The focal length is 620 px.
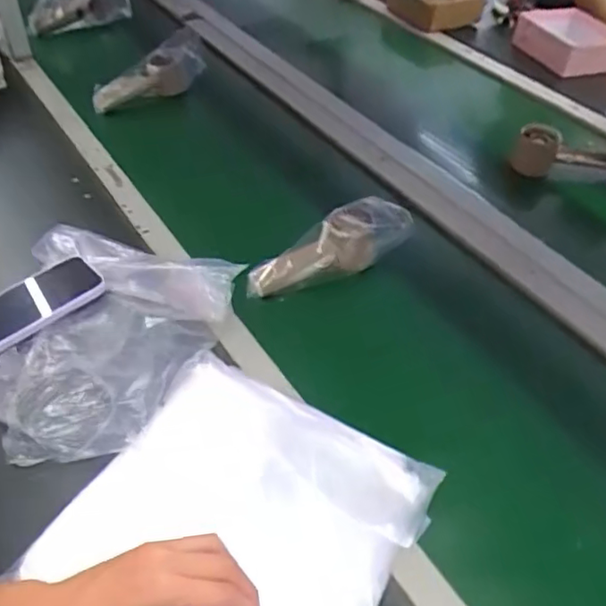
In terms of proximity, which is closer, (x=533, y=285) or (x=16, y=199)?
(x=533, y=285)

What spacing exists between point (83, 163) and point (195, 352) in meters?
0.39

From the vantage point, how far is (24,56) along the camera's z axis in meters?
0.99

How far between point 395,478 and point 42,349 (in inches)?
14.33

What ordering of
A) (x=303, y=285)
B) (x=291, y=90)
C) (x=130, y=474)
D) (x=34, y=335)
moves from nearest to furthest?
(x=130, y=474) → (x=34, y=335) → (x=303, y=285) → (x=291, y=90)

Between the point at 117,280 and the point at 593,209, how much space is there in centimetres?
75.4

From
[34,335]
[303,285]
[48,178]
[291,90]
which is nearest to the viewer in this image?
[34,335]

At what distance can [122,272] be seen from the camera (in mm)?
691

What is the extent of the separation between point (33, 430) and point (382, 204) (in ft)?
1.42

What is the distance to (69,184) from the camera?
0.82 meters

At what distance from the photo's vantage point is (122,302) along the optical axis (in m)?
0.67

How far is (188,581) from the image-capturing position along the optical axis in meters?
0.38

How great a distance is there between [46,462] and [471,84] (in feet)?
3.66

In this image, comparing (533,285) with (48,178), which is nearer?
(533,285)

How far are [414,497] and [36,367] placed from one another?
375 mm

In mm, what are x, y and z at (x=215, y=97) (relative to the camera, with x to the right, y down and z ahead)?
(-133, -313, 942)

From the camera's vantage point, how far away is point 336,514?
49.0 centimetres

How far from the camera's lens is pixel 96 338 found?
62.9 centimetres

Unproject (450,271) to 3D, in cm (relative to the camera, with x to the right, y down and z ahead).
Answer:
(17.3, -3.7, 72.7)

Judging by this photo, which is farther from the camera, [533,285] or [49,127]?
[49,127]

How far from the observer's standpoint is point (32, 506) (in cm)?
54.8

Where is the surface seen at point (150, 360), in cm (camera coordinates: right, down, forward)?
(-14.5, 5.5, 58.7)

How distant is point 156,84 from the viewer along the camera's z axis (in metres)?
0.94
